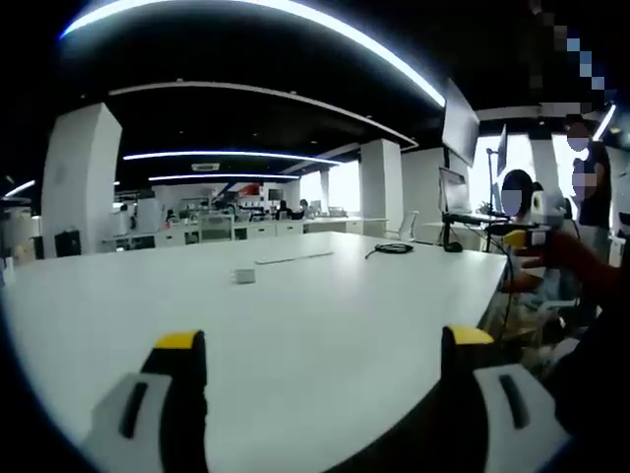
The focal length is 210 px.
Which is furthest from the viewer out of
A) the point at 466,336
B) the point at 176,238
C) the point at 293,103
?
the point at 293,103

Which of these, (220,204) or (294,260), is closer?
(294,260)

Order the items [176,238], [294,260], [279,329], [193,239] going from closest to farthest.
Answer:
[279,329] → [294,260] → [176,238] → [193,239]

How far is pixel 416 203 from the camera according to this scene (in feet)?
17.141

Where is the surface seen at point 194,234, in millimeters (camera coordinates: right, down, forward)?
(-1522, -29, 2202)

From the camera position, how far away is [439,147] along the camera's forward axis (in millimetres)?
4456

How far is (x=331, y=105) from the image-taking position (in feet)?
10.018

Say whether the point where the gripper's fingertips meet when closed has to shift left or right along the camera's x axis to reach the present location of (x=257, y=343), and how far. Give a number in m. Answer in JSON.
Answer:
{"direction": "left", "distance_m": 0.078}

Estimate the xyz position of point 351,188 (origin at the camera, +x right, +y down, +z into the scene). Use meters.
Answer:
(1.018, -1.501, 6.392)

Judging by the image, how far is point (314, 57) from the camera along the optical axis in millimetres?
1861

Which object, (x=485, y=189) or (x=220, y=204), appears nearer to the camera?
(x=485, y=189)

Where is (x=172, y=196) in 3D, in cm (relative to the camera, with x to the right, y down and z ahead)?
(-468.0, -126.6, 533.4)

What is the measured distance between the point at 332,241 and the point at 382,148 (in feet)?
13.784

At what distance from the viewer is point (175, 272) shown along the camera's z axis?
1.713 ft

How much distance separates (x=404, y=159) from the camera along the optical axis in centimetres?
542.2

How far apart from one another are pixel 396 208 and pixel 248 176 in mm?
4638

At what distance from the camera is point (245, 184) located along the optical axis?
6482 millimetres

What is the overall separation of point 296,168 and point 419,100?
181.75 inches

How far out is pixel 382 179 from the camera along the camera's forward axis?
453.9cm

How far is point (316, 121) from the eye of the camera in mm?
3766

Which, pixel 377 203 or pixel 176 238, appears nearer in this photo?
pixel 176 238

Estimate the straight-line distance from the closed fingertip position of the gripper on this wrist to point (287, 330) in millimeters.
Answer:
173

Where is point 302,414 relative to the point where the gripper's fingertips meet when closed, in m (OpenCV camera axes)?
(-0.012, 0.100, 0.003)

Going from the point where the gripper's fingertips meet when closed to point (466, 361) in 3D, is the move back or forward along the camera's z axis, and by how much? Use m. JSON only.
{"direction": "back", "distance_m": 0.069}

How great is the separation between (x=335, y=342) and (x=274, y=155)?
5.765 m

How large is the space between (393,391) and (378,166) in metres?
4.971

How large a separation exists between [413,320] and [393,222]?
4.750 m
